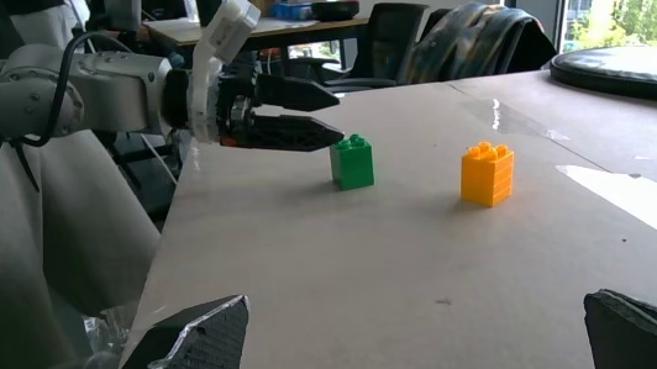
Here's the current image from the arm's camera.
In the camera image, the green cube at (352, 154) is present on which side of the yellow cube at (487, 164): left or right?
left

Which way should the camera turn, left or right, for the yellow cube at (487, 164) to leave the frame before whatever is at the centre of the current view does?
left

